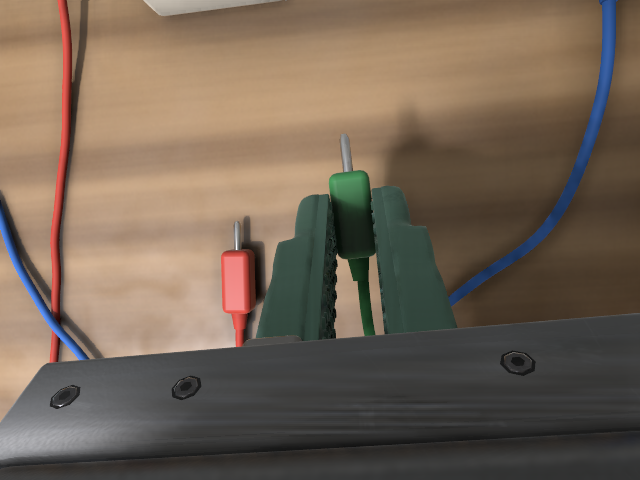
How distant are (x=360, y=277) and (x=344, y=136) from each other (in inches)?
1.94

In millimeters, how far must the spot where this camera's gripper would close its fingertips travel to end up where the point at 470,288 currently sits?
65

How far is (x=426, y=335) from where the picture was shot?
75 millimetres

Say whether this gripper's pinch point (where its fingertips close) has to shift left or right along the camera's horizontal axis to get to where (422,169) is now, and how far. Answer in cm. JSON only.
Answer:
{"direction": "right", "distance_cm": 3.6}

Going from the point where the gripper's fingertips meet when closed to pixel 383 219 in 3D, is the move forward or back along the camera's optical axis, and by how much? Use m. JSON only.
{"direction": "back", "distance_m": 0.026}

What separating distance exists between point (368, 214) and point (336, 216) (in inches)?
0.43

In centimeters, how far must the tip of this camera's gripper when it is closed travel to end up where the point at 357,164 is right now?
6.6

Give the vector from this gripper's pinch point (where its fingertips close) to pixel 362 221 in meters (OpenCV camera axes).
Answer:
(0.003, 0.002, -0.006)

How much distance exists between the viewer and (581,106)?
210 millimetres

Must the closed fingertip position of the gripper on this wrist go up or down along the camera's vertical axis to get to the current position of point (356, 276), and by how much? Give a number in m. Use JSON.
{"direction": "down", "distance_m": 0.021}

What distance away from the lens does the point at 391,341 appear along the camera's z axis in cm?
7.5

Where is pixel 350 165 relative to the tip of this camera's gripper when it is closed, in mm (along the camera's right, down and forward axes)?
(-1, -18, 0)

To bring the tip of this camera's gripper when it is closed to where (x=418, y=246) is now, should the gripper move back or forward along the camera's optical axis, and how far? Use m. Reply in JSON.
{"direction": "back", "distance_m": 0.042}

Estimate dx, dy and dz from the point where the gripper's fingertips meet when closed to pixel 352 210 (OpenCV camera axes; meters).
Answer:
(-0.001, -0.001, -0.006)

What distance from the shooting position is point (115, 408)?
0.237 ft

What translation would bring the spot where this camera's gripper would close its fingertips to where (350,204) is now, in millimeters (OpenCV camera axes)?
(-1, -4, -6)

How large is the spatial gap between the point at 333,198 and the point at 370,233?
1.7 cm

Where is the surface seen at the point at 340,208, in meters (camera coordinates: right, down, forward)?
(0.007, -0.011, 0.158)

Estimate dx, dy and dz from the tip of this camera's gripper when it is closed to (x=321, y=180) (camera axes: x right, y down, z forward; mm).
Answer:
(-11, -20, 62)

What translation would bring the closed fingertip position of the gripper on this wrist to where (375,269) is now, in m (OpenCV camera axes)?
(0.015, 0.023, 0.061)
